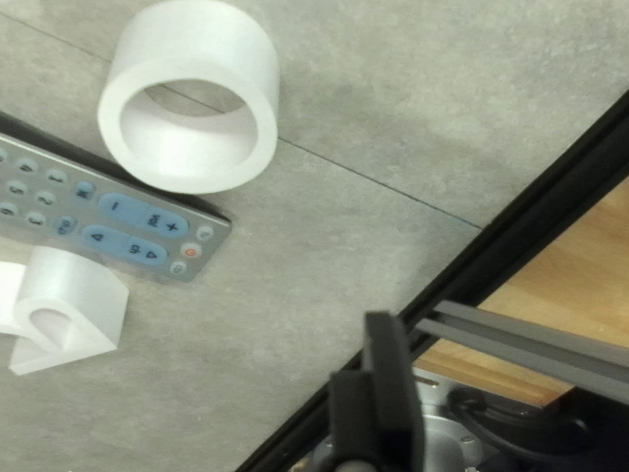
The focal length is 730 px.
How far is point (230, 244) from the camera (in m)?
0.38
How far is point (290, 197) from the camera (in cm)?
35.0
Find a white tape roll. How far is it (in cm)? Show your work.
Pixel: (189, 39)
Edges: (103, 91), (278, 98)
Size in pixels = √((278 - 103)² + (98 - 91)²) = 175 px
Real size ≈ 6.2 cm
Depth = focal length · real size / size in pixels = 730 · 6.2 / 175 = 25.9 cm
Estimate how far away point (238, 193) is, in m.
0.35
